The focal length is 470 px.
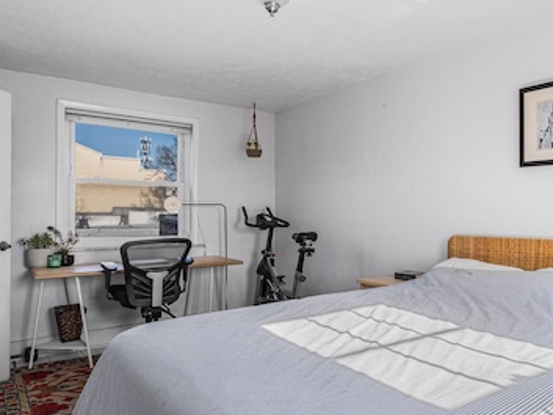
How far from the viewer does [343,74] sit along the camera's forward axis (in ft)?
12.4

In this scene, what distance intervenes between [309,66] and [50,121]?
2.22 m

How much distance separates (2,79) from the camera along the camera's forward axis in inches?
164

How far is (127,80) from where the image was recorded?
14.1ft

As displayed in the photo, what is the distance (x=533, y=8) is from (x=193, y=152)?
11.0 ft

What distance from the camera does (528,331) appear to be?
172 centimetres

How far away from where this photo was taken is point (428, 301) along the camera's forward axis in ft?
7.54

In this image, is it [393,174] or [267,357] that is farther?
[393,174]

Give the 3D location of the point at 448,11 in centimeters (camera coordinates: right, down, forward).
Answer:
(96, -108, 252)

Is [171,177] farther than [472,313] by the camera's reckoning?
Yes

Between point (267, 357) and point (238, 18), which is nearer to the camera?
point (267, 357)

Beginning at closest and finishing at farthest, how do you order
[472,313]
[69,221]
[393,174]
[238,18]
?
[472,313] < [238,18] < [393,174] < [69,221]

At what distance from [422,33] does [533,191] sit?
3.93 ft

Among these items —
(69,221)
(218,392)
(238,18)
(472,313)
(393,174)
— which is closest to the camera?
(218,392)

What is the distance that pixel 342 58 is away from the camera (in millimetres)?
3413

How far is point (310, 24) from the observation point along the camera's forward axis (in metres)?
2.86

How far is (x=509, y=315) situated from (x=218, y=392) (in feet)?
4.50

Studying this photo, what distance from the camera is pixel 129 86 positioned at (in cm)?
450

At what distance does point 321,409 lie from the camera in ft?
3.53

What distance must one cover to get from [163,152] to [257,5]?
2450 millimetres

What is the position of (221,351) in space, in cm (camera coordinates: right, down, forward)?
(-17, 48, 159)

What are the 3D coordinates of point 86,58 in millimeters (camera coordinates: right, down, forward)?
(-1313, -1056, 3753)

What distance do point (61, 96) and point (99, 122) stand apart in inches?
14.5
